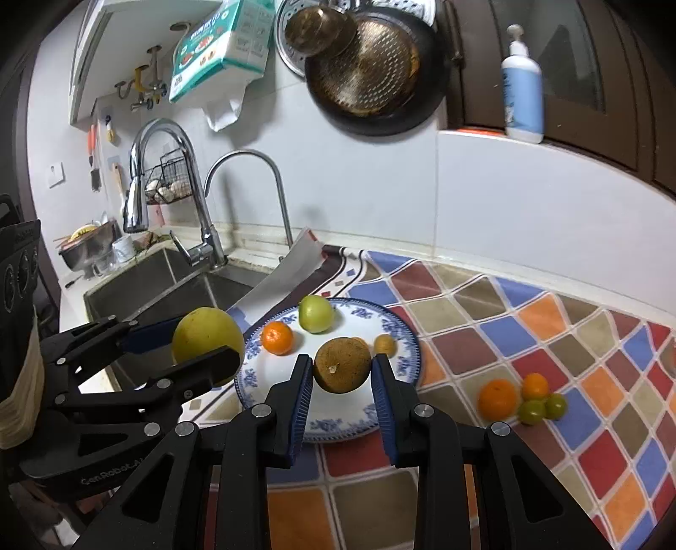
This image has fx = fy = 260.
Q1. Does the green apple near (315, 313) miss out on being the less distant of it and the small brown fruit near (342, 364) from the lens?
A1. yes

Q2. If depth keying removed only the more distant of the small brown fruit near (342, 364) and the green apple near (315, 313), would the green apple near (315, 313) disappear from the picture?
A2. yes

